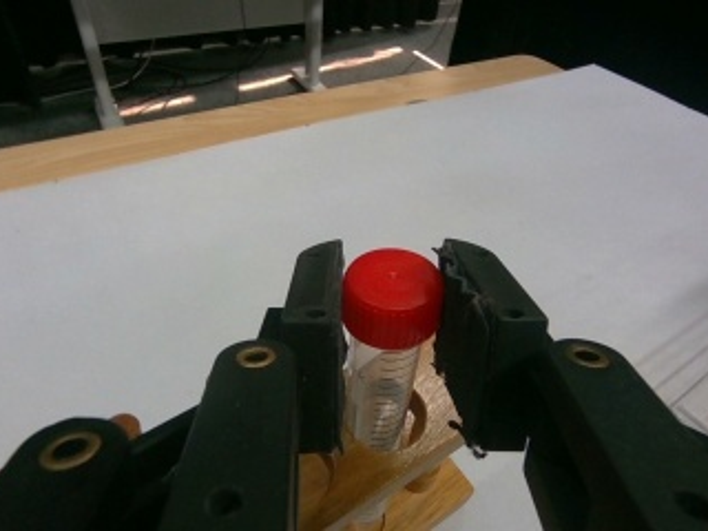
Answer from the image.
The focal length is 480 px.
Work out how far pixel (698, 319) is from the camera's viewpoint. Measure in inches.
The distance between the lens and pixel (698, 319) is 11.5 inches.
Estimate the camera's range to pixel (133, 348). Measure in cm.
Pixel (133, 348) sits 24.0 centimetres from the camera.
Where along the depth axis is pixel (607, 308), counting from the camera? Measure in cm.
The estimated depth of pixel (607, 308) from the camera is 29.0 centimetres.
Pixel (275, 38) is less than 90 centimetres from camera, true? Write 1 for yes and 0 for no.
0
